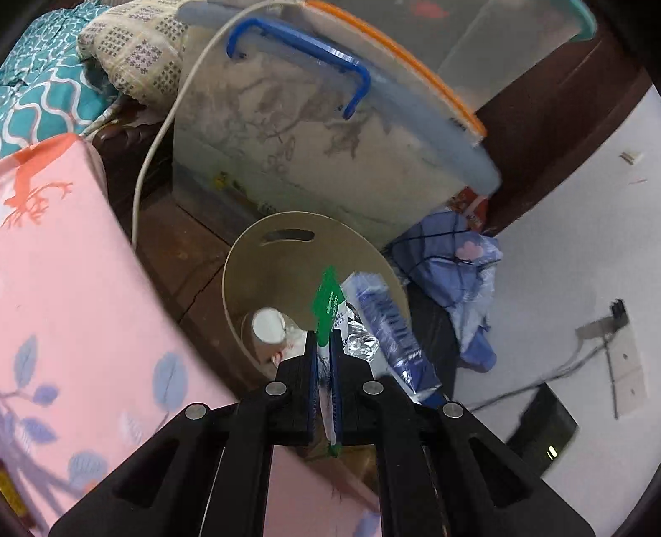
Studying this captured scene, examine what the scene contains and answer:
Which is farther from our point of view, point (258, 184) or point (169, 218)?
point (169, 218)

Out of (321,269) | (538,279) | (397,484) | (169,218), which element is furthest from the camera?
(538,279)

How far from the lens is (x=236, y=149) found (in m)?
0.296

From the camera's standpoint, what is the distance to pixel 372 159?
25.3 centimetres

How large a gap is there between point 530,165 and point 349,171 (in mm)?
981

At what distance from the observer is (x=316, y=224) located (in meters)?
0.318

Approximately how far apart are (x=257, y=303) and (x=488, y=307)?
63.6 cm

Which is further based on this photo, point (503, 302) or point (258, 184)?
point (503, 302)

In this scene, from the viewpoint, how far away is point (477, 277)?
600 millimetres

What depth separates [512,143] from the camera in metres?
0.758

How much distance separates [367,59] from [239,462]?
268 millimetres

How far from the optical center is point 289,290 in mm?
371

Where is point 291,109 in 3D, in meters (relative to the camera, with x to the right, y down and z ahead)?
(-0.041, -0.173, 0.237)

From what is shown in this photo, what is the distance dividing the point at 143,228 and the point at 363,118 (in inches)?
17.07

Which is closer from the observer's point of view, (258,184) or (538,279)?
(258,184)

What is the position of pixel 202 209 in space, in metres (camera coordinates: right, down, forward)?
(-0.234, -0.110, 0.420)

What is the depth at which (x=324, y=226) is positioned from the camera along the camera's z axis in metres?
0.322

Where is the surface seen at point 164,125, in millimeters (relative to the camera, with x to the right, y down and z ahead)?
(-171, -151, 195)

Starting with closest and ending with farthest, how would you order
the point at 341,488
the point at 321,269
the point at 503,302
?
the point at 341,488 < the point at 321,269 < the point at 503,302

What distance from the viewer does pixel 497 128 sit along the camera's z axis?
75.9 cm

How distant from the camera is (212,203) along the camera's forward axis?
394 mm

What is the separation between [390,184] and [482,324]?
2.015 ft

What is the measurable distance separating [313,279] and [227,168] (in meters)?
0.205
